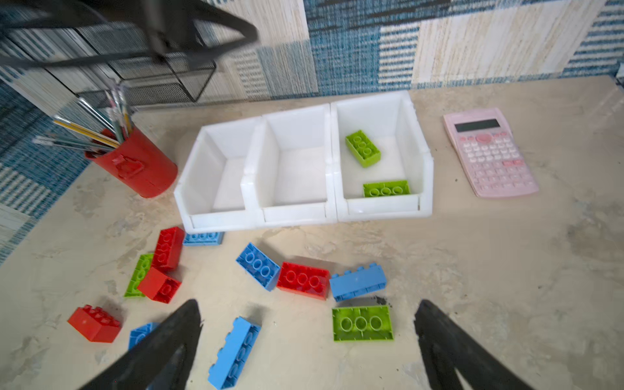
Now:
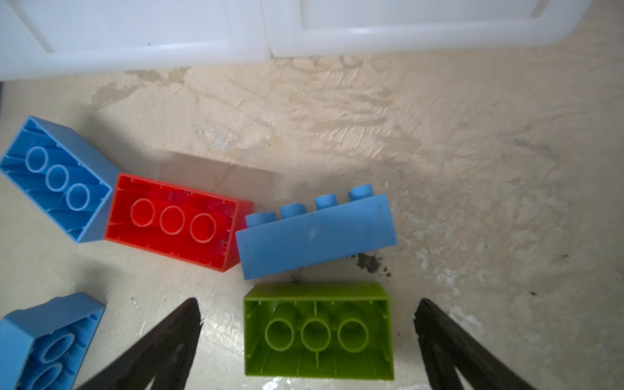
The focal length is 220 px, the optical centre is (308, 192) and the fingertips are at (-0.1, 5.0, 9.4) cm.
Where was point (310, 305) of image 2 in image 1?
[357, 311]
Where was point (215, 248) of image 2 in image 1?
[319, 289]
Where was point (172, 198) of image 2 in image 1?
[302, 270]
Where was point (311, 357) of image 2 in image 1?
[359, 334]
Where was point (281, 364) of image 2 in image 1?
[348, 336]
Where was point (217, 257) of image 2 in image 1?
[321, 293]
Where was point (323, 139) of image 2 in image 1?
[357, 249]
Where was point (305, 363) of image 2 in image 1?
[357, 336]
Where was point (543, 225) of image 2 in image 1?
[453, 282]
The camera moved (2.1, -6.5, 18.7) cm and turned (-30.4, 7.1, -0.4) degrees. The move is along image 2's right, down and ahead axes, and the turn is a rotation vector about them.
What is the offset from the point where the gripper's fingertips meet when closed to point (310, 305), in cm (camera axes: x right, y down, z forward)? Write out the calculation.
Same point in image 1: (357, 311)
Lens distortion: small
Without the rotation = (357, 311) rotated by (30.4, -7.1, 0.4) degrees = (324, 184)
Shift in y = 184 − 305 = -121 px
Pixels from centre = 184 − 192 = -8 px
Depth = (focal length × move down − pixels from centre × move ahead) ÷ shift = (220 × (-6.5) − (-8) × 18.7) ÷ (-121) = (-1430 − (-149.6)) ÷ (-121) = -1280.4 ÷ (-121) = 10.6 cm
Right of the camera ≈ 0.1 cm
Down from the camera ≈ 5.1 cm
From the fingertips = (right, down, depth) − fingertips = (0.1, 5.1, 10.6) − (-0.1, 5.0, 9.4) = (0.2, 0.1, 1.2) cm
Between the fingers? maybe
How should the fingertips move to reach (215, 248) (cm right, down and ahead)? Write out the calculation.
Same point in image 1: (319, 289)
Lens distortion: small, but non-square pixels can throw off triangulation
Depth ≈ 10.7 cm
Right of the camera = (x − centre x) × depth ÷ focal length = (215 − 308) × 10.7 ÷ 220 = -4.5 cm
Down from the camera = (y − centre y) × depth ÷ focal length = (248 − 192) × 10.7 ÷ 220 = 2.7 cm
From the fingertips = (right, down, depth) − fingertips = (-4.5, 2.7, 10.7) − (-0.1, 5.0, 9.4) = (-4.4, -2.3, 1.3) cm
Between the fingers? no
